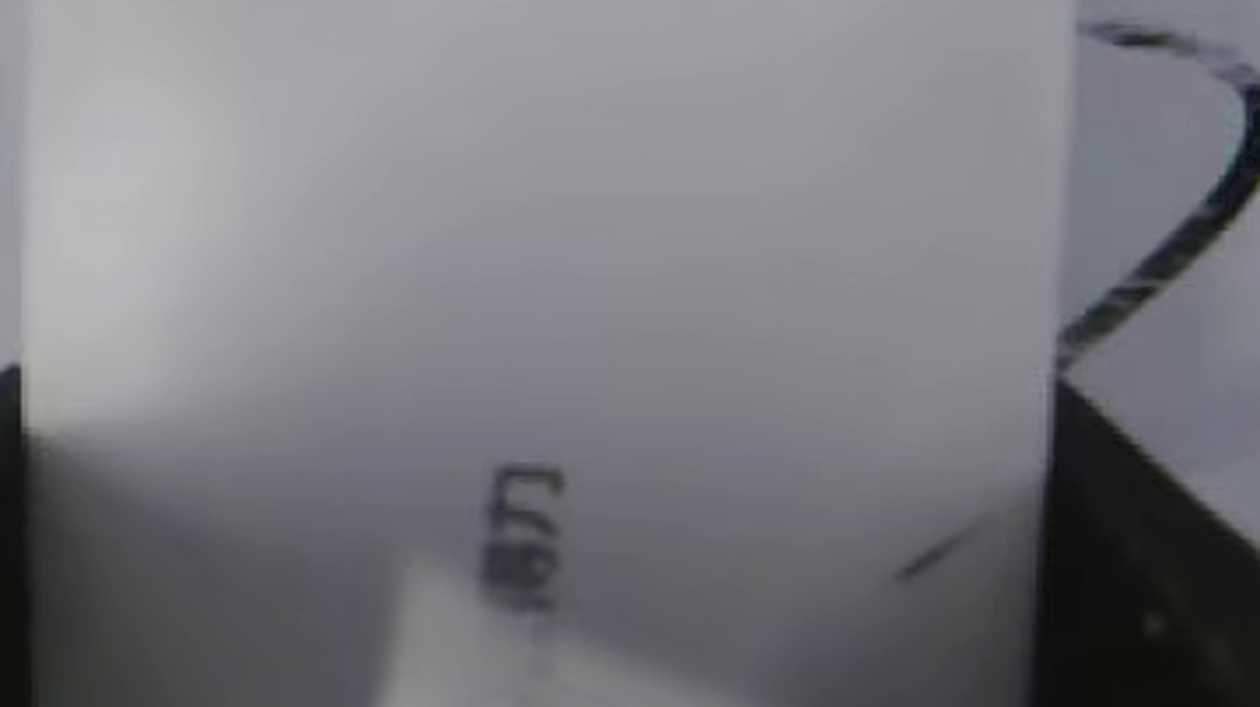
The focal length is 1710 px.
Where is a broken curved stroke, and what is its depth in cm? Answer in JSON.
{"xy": [1258, 138], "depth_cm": 12.7}
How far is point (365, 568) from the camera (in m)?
0.110
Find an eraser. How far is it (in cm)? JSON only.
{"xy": [547, 208], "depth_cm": 10.6}
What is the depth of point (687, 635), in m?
0.110
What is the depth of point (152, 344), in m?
0.108
